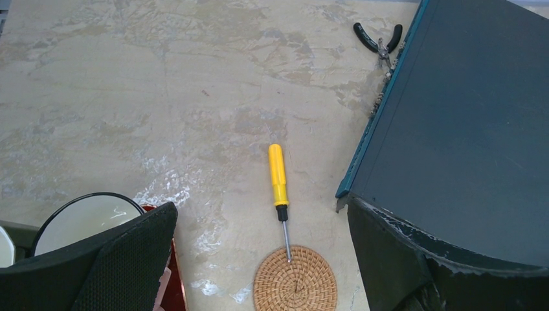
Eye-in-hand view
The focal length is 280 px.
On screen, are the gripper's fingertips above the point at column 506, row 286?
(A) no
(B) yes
B

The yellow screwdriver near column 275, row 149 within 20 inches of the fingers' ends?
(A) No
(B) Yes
B

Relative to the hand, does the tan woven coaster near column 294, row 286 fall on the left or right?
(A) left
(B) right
B

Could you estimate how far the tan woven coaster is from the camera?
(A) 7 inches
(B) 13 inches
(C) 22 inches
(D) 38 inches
B

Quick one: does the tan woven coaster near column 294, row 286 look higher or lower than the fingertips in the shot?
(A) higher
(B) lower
B

